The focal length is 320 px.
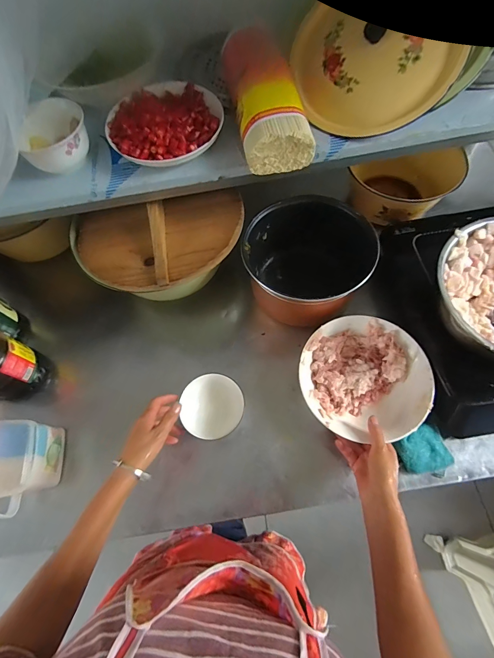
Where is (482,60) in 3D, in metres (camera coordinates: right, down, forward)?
(0.329, -0.374, 0.451)

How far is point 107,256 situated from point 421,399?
581 mm

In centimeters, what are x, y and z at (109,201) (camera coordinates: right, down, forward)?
(-21.1, -19.5, 49.6)

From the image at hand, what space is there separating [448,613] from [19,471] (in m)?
1.367

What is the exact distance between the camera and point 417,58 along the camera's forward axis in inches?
17.38

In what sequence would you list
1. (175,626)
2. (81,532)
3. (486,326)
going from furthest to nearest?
(486,326) → (81,532) → (175,626)

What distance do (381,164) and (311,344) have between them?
472 mm

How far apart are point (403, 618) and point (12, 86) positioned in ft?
2.261

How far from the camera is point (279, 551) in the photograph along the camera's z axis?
0.705 metres

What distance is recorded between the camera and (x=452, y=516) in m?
1.130

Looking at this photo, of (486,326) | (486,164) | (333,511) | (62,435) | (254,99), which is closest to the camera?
(254,99)

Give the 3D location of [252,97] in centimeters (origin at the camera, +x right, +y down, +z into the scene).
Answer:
(0.8, -32.0, 44.8)

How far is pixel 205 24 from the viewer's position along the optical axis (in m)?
0.600

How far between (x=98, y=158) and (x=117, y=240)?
12.8 centimetres

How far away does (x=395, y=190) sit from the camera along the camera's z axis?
2.563ft

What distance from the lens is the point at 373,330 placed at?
0.582 metres

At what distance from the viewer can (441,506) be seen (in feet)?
3.762

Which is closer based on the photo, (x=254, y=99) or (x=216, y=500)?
(x=254, y=99)

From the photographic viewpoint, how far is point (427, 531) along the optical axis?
1.150m

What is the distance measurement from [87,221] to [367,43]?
522 mm

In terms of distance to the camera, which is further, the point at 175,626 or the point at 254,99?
the point at 254,99

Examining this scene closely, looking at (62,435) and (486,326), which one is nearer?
(486,326)

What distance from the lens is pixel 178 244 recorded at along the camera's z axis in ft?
1.794
